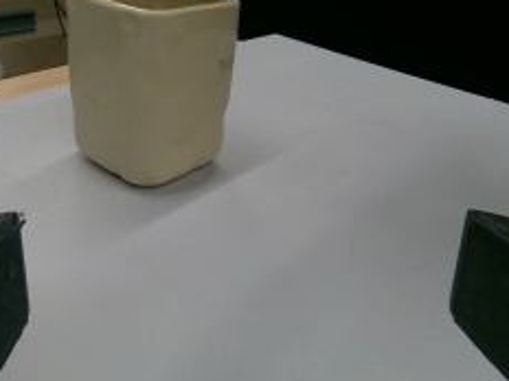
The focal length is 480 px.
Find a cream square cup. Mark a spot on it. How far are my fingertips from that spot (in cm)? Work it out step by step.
Where the fingertips would meet: at (227, 235), depth: about 11.4 cm
Cream square cup: at (154, 73), depth: about 25.1 cm
Forward = object depth - fingertip depth = 25.1 - 11.4 = 13.7 cm
Right of the fingertips: about -2.7 cm
Down from the fingertips: about -7.6 cm
Straight-line distance = sqrt(forward^2 + right^2 + down^2) = sqrt(13.7^2 + (-2.7)^2 + (-7.6)^2) = 15.9 cm
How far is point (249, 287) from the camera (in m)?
0.233
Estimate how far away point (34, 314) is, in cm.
21.1
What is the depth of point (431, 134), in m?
0.399
